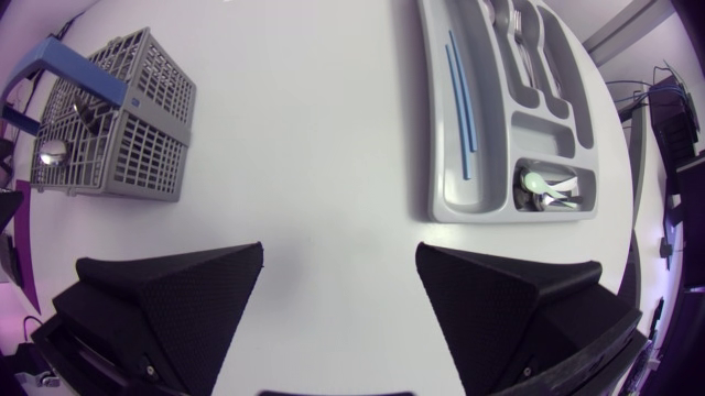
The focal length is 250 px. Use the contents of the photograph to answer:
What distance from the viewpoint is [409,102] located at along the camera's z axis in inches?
10.12

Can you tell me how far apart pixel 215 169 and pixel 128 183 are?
0.099 metres

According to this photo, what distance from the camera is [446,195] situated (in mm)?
242

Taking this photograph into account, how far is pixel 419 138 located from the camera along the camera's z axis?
251mm

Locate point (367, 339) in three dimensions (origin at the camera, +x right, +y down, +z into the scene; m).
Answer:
(0.026, 0.158, 0.220)

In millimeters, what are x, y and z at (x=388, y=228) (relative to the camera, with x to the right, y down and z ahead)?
(44, 42, 237)

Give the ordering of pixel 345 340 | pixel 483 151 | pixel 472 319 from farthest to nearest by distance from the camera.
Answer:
pixel 483 151 > pixel 345 340 > pixel 472 319

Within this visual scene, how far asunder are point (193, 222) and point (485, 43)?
0.394 meters

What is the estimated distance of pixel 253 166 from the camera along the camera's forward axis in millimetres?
243

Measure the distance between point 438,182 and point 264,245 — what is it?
0.174m

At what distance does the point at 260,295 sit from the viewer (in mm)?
225

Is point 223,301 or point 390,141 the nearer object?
point 223,301

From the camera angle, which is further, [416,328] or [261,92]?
[261,92]

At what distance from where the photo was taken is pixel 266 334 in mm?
218

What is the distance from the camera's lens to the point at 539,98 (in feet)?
0.712

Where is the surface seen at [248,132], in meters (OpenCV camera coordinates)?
(-0.099, -0.056, 0.248)

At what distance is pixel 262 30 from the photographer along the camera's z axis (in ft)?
0.883

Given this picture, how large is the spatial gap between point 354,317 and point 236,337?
5.13 inches

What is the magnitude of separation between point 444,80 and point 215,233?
308 mm

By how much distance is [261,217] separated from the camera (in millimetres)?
236

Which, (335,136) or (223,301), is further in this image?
(335,136)

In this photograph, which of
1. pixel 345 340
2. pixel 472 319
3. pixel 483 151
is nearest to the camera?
pixel 472 319

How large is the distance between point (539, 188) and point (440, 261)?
0.241 m
